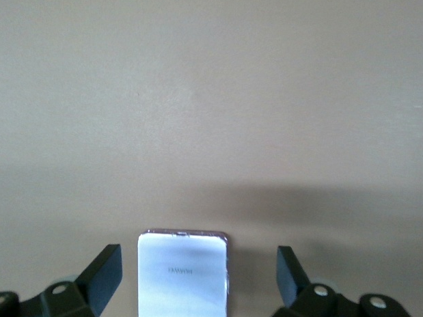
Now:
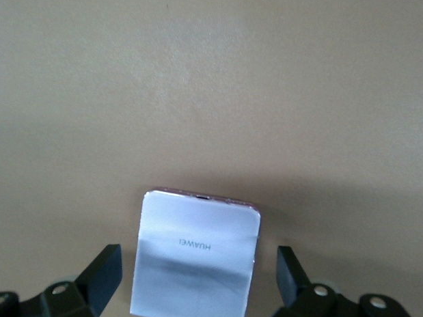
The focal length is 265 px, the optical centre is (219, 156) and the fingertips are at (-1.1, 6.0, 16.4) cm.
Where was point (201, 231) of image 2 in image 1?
[183, 260]
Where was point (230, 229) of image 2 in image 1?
[205, 256]
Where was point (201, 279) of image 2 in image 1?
[188, 296]
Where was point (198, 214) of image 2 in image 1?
[179, 247]
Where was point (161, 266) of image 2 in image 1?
[157, 289]
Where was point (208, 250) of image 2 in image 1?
[190, 274]
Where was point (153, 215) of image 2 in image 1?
[146, 252]
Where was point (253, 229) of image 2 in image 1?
[222, 254]
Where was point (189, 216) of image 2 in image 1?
[173, 250]
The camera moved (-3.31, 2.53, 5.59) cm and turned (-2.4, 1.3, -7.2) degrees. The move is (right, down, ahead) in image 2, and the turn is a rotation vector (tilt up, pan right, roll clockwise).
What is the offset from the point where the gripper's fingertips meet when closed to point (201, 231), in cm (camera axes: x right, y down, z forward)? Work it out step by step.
In image 1: (183, 260)
Lens distortion: small
With the camera's turn undone = (183, 260) rotated by (2.4, -1.3, 7.2) degrees = (166, 242)
Shift in x = 166 - 201 = -35 px
Pixels from centre = 166 - 219 = -53 px
Depth = (focal length * move right - pixels from centre * move ahead) / shift = (265 * (-3.31) - (-53) * 5.59) / (-35) = (-877.15 - (-296.27)) / (-35) = -580.88 / (-35) = 16.6 cm
Right of the camera = (x - centre x) * depth / focal length = (201 - 219) * 16.6 / 265 = -1.1 cm
Down from the camera = (y - centre y) * depth / focal length = (231 - 156) * 16.6 / 265 = 4.7 cm
From the fingertips = (right, down, depth) - fingertips = (-1.1, 4.7, 16.6) - (-1.1, 6.0, 16.4) = (0.0, -1.3, 0.2) cm
Is that point where the fingertips would close? maybe
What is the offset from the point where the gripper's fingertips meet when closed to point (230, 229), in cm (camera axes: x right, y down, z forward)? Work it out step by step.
In image 1: (205, 256)
Lens distortion: small
With the camera's turn undone = (205, 256) rotated by (2.4, -1.3, 7.2) degrees = (188, 241)
Shift in x = 188 - 230 = -42 px
Pixels from centre = 188 - 219 = -31 px
Depth = (focal length * move right - pixels from centre * move ahead) / shift = (265 * (-3.31) - (-31) * 5.59) / (-42) = (-877.15 - (-173.29)) / (-42) = -703.86 / (-42) = 16.8 cm
Right of the camera = (x - centre x) * depth / focal length = (230 - 219) * 16.8 / 265 = 0.7 cm
Down from the camera = (y - centre y) * depth / focal length = (229 - 156) * 16.8 / 265 = 4.6 cm
From the fingertips = (right, down, depth) - fingertips = (0.7, 4.6, 16.8) - (-1.1, 6.0, 16.4) = (1.8, -1.4, 0.4) cm
Is that point where the fingertips would close? maybe
